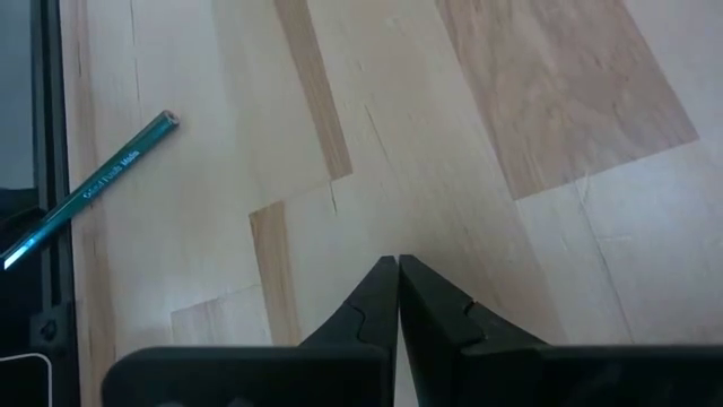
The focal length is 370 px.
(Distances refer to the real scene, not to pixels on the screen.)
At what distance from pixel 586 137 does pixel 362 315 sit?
0.078 m

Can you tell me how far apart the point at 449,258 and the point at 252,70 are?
4.15 inches

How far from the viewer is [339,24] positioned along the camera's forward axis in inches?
5.34

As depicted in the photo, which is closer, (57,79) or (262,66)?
(262,66)

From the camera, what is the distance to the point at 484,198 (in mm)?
107

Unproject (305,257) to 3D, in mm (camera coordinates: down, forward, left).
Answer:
(18, 126, 18)

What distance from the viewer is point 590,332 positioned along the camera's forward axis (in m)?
0.092

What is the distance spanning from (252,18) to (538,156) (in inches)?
4.86

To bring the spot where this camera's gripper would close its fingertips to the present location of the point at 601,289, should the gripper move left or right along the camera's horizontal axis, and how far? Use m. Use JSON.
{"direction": "right", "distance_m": 0.051}

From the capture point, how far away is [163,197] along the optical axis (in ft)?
0.512

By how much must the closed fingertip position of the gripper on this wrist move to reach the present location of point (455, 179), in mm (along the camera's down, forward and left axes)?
(-26, 2, -18)

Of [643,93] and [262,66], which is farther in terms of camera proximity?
[262,66]

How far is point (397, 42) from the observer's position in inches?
4.94

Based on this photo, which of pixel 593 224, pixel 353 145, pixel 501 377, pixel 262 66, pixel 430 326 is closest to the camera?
pixel 501 377

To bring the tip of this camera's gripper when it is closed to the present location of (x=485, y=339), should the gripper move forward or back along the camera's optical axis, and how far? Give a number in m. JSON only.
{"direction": "back", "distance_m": 0.049}

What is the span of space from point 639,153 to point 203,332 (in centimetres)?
14.8

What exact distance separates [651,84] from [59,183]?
24.3cm

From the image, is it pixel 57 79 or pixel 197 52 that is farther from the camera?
pixel 57 79

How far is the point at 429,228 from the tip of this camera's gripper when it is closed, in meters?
0.015

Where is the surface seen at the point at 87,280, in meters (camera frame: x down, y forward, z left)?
(0.035, 0.165, 0.121)

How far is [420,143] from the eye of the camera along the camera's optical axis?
0.117 metres

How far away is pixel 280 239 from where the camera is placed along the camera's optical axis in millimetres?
131

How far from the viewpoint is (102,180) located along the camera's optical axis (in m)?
0.168

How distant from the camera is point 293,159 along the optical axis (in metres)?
0.134

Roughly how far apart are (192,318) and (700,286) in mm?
153

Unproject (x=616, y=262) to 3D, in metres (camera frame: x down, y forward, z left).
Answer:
(0.015, 0.093, -0.065)

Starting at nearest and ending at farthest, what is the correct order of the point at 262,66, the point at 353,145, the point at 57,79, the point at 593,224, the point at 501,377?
the point at 501,377
the point at 593,224
the point at 353,145
the point at 262,66
the point at 57,79
